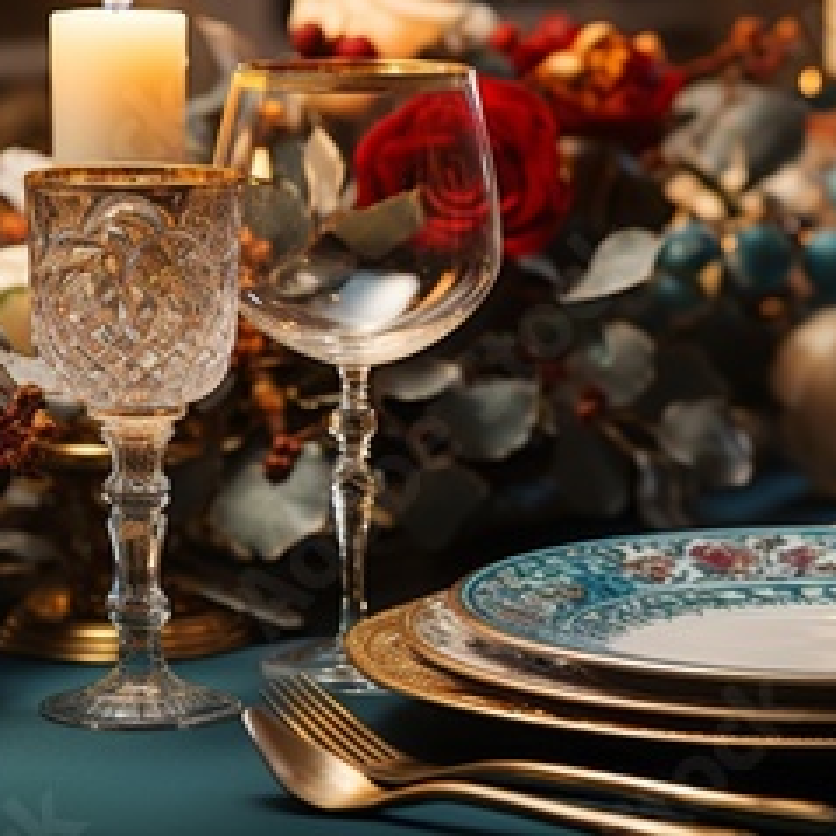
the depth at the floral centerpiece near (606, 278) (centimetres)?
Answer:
Approx. 165.9 cm.
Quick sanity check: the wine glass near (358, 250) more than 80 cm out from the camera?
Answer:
Yes.
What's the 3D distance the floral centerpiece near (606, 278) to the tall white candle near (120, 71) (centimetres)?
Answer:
Approx. 23.8 cm.
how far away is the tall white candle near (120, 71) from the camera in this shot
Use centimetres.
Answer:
Approx. 150.5 cm.
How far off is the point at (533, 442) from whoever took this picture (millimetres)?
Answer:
Approx. 1664 mm.
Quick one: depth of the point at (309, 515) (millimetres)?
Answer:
Approx. 1547 mm.
